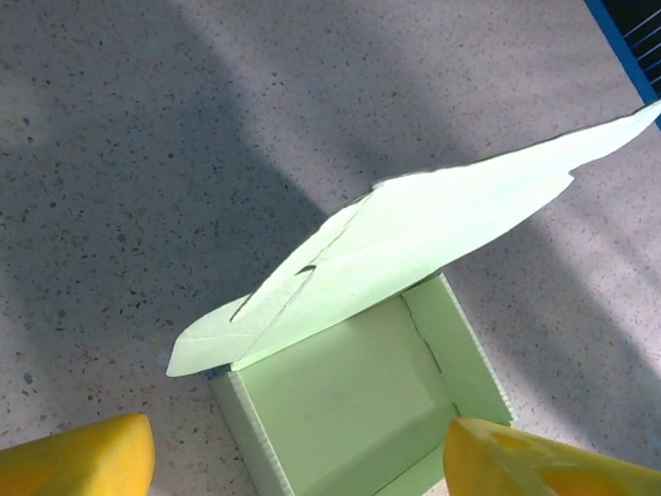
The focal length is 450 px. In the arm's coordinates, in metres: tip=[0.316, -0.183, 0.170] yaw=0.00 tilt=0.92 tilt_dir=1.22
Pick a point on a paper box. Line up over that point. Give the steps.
Paper box: pixel (354, 363)
Going straight down, the gripper lands at: (170, 446)
Offset right in the picture ≈ 0.108 m
Offset up in the picture ≈ 0.052 m
Picture right, in the arm's axes = (cos(yaw), sin(yaw)) = (cos(0.00), sin(0.00)) = (1.000, 0.000)
Picture up, in the arm's axes = (-sin(yaw), cos(yaw)) = (0.000, 1.000)
Move = offset right × picture right + offset up × picture up = 0.108 × (1.000, 0.000) + 0.052 × (0.000, 1.000) = (0.108, 0.052) m
New position = tip + move = (0.316, -0.183) + (0.108, 0.052) = (0.424, -0.131) m
Distance to move = √(0.108² + 0.052²) = 0.120 m
Lined up to begin with (within 0.02 m)? 0.120 ≥ 0.02, so no
